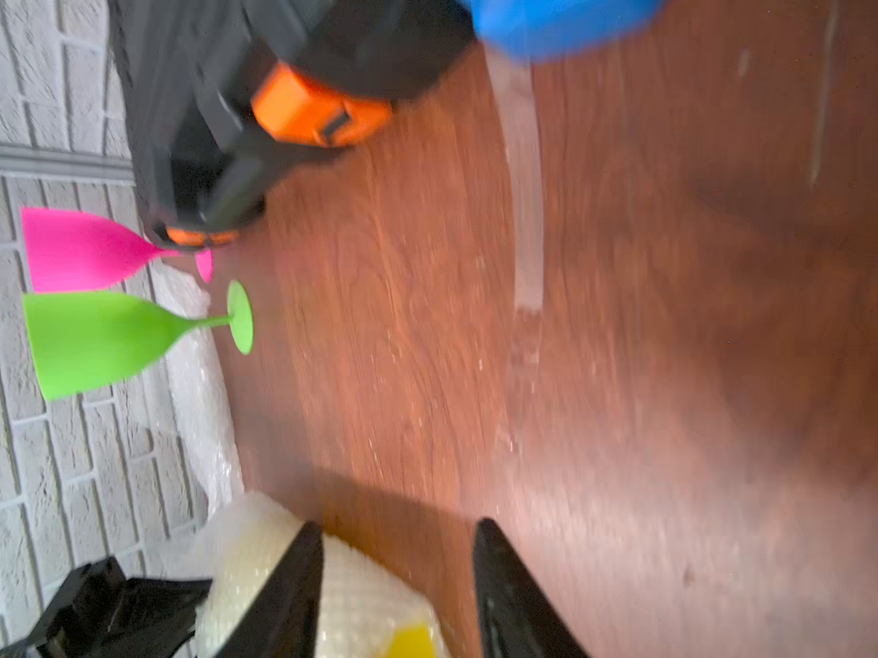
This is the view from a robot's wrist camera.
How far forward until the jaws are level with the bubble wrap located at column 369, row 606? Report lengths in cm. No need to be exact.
6
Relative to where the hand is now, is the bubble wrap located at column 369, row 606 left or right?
left
